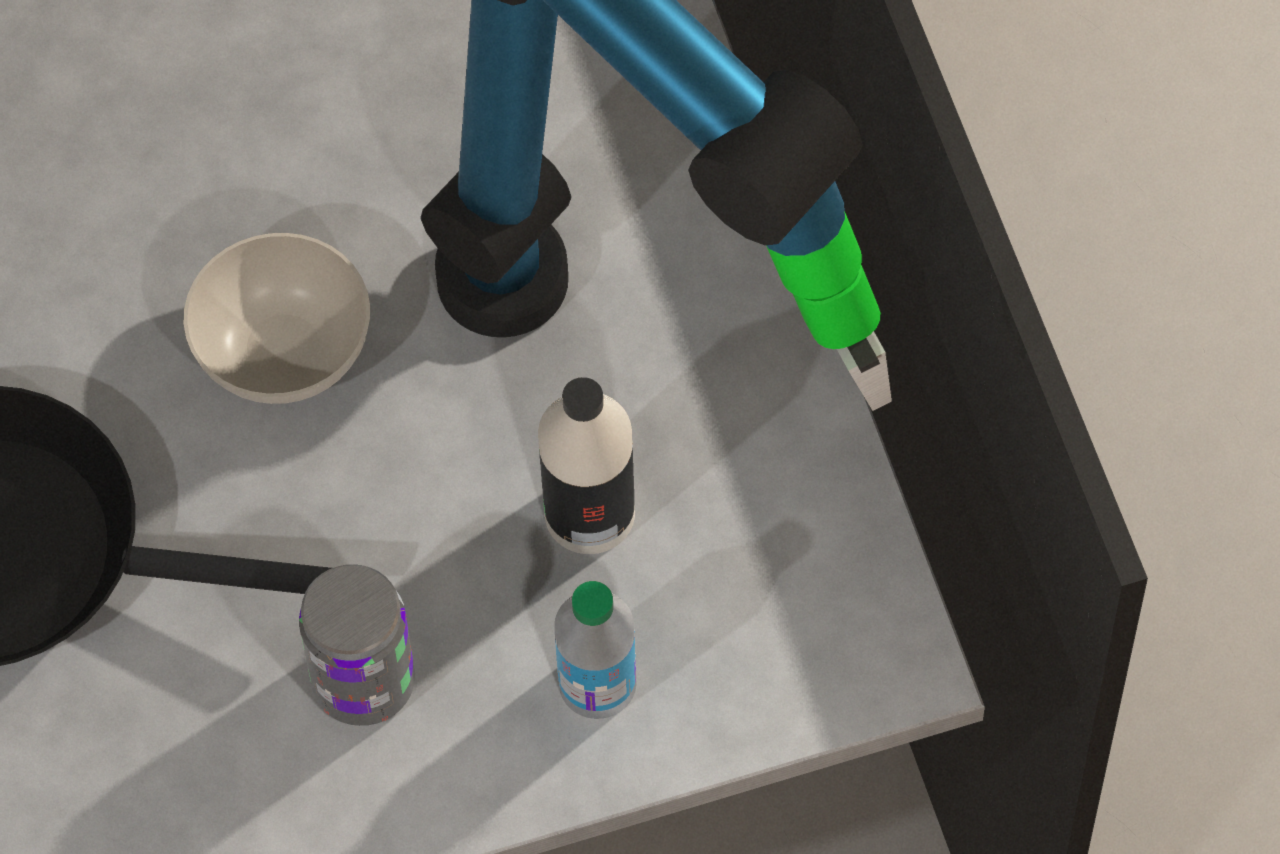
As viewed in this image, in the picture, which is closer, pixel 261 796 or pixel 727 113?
pixel 727 113

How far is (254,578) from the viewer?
3159mm

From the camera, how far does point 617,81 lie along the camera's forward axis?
3.424m

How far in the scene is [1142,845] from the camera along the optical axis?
404.8 cm

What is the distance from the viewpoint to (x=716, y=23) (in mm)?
3448

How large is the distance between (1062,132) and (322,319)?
1311mm

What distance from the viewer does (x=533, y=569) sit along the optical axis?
322.6cm

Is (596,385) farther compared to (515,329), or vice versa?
(515,329)

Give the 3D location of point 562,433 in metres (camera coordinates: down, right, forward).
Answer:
(0.005, -0.057, 3.096)

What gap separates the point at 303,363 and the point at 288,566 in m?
0.215

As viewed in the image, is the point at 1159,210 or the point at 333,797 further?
the point at 1159,210

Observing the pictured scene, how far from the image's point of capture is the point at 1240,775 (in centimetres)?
407.9

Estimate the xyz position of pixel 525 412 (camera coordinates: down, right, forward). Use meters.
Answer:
(-0.011, -0.089, 3.288)

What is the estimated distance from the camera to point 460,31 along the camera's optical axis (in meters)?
3.448

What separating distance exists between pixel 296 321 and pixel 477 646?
31.6cm

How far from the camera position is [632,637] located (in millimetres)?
3087

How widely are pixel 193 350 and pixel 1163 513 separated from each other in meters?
1.300
